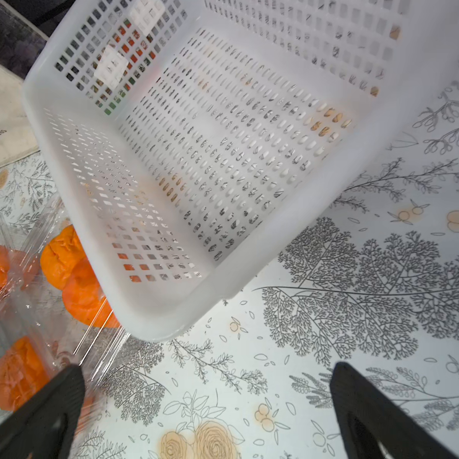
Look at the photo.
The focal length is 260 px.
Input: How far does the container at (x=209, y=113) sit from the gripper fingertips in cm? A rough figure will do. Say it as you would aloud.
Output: twenty-eight centimetres
